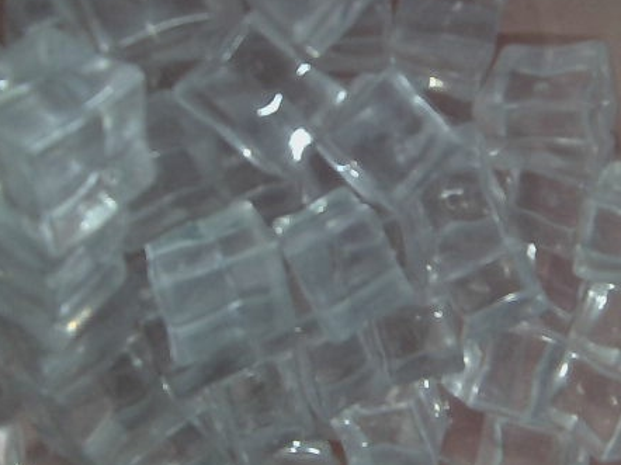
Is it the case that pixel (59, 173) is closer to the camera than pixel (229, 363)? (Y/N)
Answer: Y
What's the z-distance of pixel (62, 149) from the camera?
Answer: Around 0.125 meters.
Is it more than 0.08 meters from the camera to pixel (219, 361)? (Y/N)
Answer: Y
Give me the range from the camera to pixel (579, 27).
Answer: About 0.155 meters from the camera.
